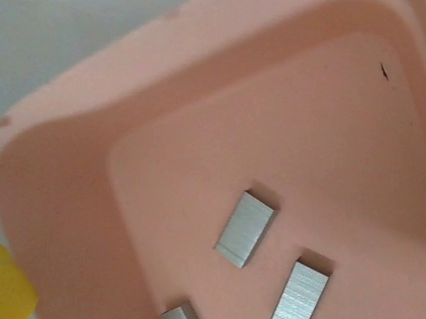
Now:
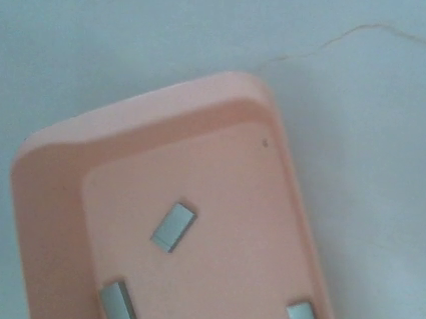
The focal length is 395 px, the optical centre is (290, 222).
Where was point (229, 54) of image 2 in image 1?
out of view
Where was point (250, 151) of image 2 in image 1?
[358, 90]
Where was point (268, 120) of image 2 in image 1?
[391, 28]
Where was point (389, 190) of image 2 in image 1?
out of view
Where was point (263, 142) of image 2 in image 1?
[381, 71]
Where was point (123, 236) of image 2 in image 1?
[177, 239]
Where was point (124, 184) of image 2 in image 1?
[165, 162]
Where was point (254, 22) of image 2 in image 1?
out of view
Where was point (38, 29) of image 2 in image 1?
out of view
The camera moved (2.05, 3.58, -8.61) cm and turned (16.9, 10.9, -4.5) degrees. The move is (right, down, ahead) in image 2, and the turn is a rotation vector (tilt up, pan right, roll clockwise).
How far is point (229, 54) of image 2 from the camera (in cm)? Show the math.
Match in image 1: out of view, so can't triangulate
Depth by eye ≈ 22.5 cm
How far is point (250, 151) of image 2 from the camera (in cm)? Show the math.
Match in image 1: (358, 90)
Lens distortion: small
With the camera's turn undone = (358, 90) rotated by (-16.9, -10.9, 4.5) degrees = (285, 215)
Shift in y = 215 − 151 = 64 px
Pixels from centre = 215 − 222 = -7 px
Depth = (focal length × move down − pixels from centre × move ahead) / shift = (395 × 3.58 − (-7) × (-8.61)) / 64 = (1414.1 − 60.27) / 64 = 1353.83 / 64 = 21.2 cm
